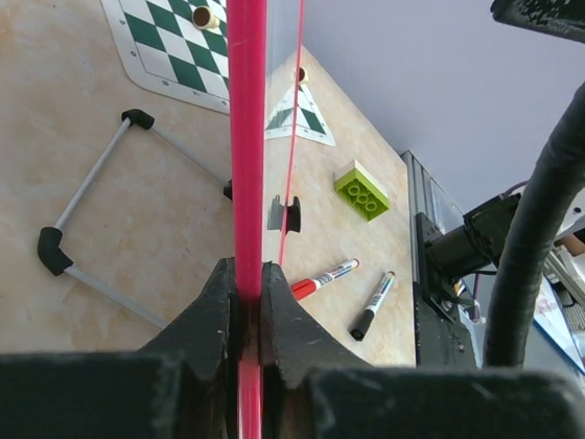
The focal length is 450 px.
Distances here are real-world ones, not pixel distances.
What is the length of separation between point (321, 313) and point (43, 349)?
0.235 m

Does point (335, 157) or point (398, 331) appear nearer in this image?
point (398, 331)

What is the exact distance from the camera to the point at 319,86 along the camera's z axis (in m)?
0.707

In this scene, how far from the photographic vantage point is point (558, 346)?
3.070 ft

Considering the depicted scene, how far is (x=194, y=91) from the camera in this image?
415 millimetres

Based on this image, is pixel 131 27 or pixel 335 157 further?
pixel 335 157

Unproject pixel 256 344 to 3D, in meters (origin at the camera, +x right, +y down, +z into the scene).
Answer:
(-0.010, 0.032, 0.116)

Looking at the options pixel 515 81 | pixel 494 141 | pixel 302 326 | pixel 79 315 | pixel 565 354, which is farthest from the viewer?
pixel 565 354

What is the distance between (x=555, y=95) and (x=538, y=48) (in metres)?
0.090

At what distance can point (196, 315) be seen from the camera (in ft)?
0.320

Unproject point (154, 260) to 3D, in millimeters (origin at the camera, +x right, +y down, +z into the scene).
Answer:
(-87, 26, 274)

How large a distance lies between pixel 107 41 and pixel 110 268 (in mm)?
208

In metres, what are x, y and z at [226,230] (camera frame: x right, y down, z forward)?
(-0.052, 0.008, 0.343)

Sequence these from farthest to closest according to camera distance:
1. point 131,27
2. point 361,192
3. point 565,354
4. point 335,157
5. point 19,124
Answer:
point 565,354, point 335,157, point 361,192, point 131,27, point 19,124

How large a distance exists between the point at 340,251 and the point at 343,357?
0.389 metres

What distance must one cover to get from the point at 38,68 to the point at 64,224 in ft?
0.395

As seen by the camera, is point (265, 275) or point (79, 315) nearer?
point (265, 275)

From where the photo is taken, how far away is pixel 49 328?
204 mm

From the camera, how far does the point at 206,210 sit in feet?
1.106

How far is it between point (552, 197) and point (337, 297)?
1.130 ft

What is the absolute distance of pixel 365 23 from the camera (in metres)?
0.784

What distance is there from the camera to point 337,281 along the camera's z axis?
1.429 ft

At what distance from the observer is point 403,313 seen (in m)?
0.508
